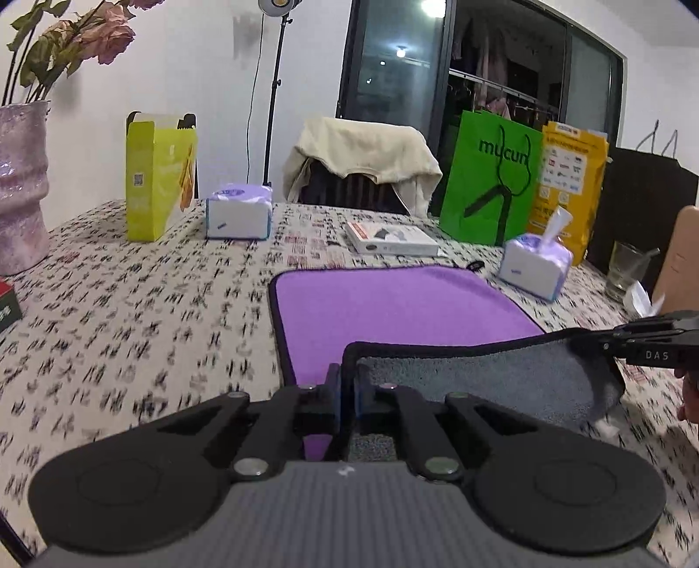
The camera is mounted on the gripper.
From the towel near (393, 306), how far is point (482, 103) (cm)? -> 327.8 centimeters
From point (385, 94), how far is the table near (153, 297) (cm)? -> 208.5 centimeters
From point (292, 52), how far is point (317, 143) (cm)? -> 79.3 centimeters
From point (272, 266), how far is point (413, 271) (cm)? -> 18.4 centimeters
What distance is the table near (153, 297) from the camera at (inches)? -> 11.9 inches
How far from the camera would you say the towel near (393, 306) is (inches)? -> 13.4 inches
